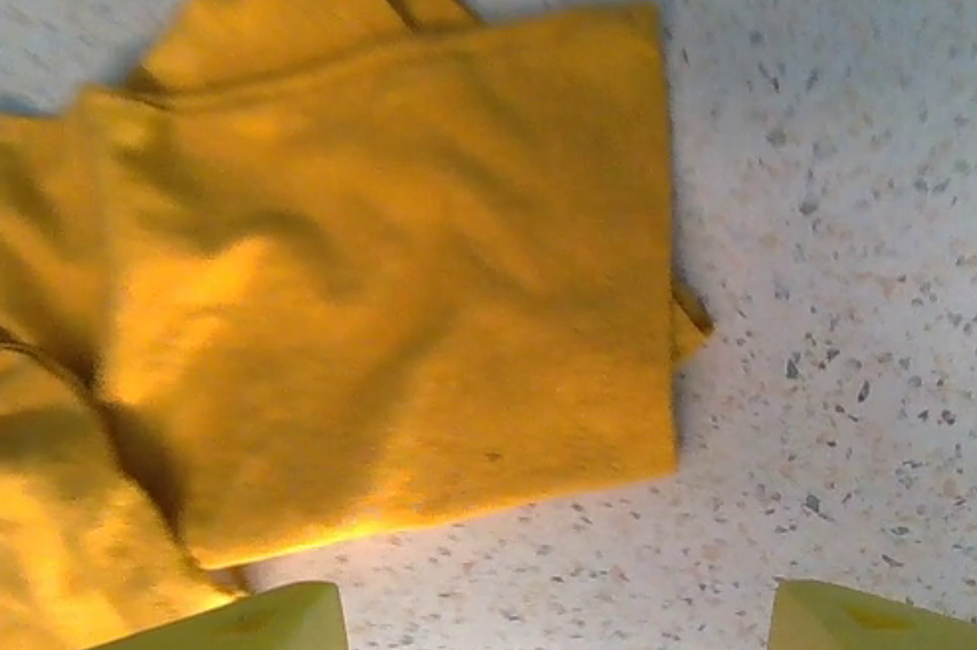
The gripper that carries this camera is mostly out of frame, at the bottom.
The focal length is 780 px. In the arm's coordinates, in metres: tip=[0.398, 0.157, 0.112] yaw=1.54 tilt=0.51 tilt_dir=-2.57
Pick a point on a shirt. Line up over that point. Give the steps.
Shirt: at (383, 284)
Where the gripper would land: (672, 464)
Offset right in the picture ≈ -0.074 m
Offset up in the picture ≈ 0.043 m
Picture right, in the arm's axes = (cos(yaw), sin(yaw)) = (cos(1.54), sin(1.54)) = (0.031, 1.000)
Picture up, in the arm's axes = (-sin(yaw), cos(yaw)) = (-1.000, 0.031)
Move = offset right × picture right + offset up × picture up = -0.074 × (0.031, 1.000) + 0.043 × (-1.000, 0.031) = (-0.045, -0.073) m
New position = tip + move = (0.398, 0.157) + (-0.045, -0.073) = (0.353, 0.084) m
Length of the move = √((-0.045)² + (-0.073)²) = 0.086 m
Lined up before moving (within 0.02 m)? 0.086 ≥ 0.02, so no
